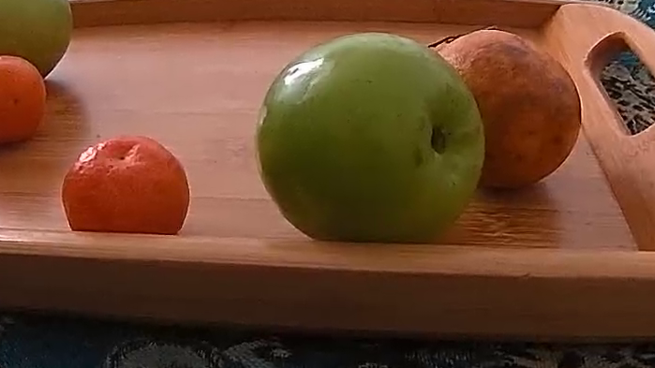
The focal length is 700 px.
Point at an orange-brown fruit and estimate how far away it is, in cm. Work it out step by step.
Location: (526, 94)
Edge pixels: (494, 29), (541, 179)
Size in pixels = √((541 − 494)² + (179 − 29)²) = 157 px
Physical size ≈ 4.8 cm
Distance from the camera = focal length × physical size / size in pixels = 700 × 4.8 / 157 = 21.4 cm
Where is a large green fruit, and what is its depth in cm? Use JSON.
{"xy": [370, 131], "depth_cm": 16.2}
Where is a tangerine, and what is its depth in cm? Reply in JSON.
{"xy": [120, 183], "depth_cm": 17.8}
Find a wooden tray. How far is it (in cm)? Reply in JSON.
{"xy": [583, 279], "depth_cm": 15.7}
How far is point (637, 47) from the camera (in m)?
0.269
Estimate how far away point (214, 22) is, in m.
0.375
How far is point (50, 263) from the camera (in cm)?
16.4
